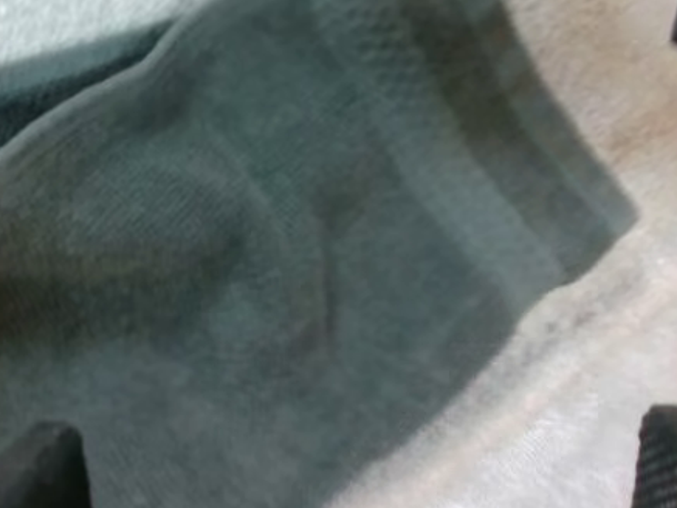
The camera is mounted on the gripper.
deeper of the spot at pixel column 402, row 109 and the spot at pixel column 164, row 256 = spot at pixel column 402, row 109
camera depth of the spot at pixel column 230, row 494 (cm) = 27.0
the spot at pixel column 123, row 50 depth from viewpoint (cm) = 26.0
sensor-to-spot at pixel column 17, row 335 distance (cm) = 23.7
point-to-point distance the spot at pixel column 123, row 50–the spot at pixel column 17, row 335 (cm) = 8.3
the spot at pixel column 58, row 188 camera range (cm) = 24.3
